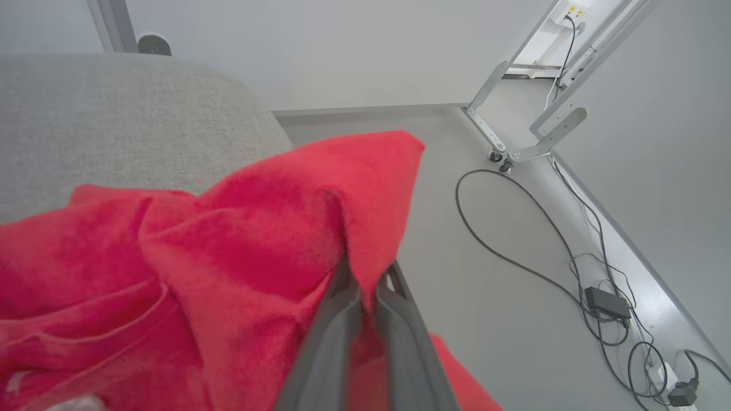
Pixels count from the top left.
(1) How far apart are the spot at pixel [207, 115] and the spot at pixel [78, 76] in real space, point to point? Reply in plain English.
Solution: Looks like 0.109 m.
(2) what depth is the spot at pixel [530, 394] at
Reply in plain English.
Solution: Its depth is about 0.523 m.
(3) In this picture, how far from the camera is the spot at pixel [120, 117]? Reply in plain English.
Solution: About 0.218 m.
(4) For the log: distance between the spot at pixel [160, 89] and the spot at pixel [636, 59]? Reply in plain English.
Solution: Roughly 0.910 m in a straight line.
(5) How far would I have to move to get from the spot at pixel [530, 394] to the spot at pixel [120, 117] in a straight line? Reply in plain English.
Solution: Around 0.727 m.
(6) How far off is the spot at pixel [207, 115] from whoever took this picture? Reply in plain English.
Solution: Around 0.251 m.
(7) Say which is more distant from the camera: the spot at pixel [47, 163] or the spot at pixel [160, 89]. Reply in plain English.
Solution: The spot at pixel [160, 89] is further.
